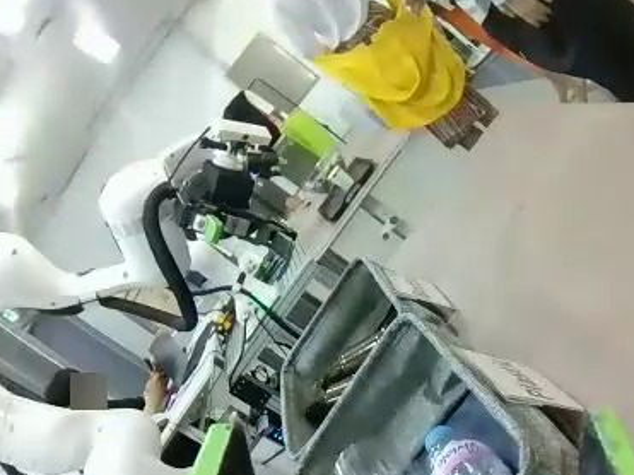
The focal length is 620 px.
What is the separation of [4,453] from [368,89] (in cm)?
195.9

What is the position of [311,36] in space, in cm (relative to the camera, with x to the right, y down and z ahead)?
(-3.3, -78.9, 236.0)

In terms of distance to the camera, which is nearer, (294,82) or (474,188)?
(474,188)

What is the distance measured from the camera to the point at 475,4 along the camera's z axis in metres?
1.149

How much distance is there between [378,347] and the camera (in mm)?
572

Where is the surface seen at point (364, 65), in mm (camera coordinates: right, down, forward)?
(176, -671, 2357)

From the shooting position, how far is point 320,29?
2330mm

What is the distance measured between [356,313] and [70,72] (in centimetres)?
358.5

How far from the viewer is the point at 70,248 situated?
5040mm

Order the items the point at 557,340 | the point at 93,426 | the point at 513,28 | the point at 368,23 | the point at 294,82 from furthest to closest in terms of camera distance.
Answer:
the point at 294,82 → the point at 368,23 → the point at 513,28 → the point at 93,426 → the point at 557,340

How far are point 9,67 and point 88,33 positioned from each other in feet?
2.823

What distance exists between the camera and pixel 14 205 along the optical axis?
4.167 m

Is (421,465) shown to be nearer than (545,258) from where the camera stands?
Yes

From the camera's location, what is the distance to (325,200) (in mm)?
2458

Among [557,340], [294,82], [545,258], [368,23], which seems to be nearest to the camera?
[557,340]

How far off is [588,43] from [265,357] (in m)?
1.684

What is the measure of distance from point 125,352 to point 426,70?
9.981 ft

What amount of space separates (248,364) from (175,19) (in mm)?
3763

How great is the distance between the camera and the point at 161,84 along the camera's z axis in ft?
16.770

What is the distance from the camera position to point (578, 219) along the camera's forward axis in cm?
59.6

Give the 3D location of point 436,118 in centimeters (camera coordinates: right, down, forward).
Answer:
(46.3, -47.0, 237.6)

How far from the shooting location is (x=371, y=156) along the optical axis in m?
2.389
